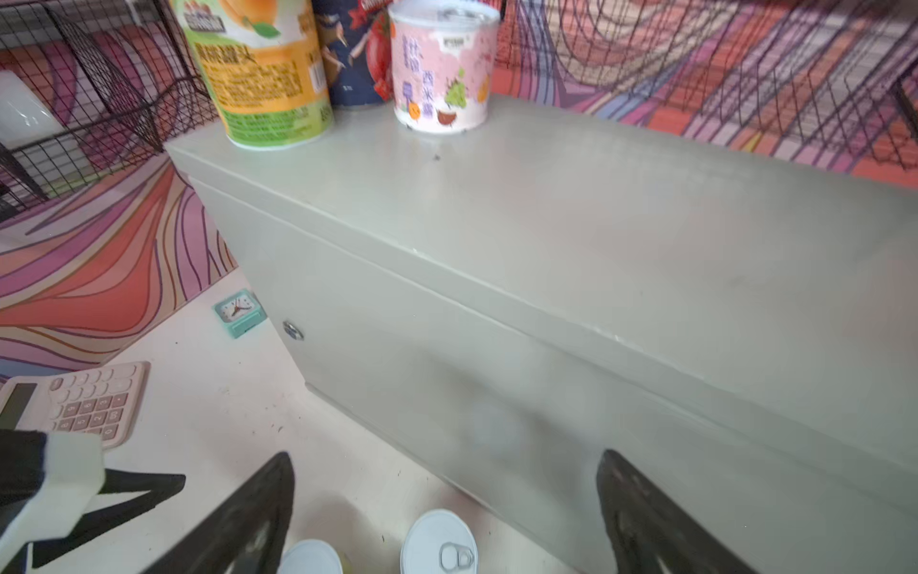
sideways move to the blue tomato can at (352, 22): 57mm left
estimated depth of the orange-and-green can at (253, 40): 175mm
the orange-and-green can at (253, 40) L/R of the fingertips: left
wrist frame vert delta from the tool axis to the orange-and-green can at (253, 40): 120mm up
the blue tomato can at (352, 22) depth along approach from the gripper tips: 213mm
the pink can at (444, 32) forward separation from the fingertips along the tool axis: 179mm
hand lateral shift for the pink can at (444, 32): 6mm right
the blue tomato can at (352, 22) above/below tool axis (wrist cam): 139mm up
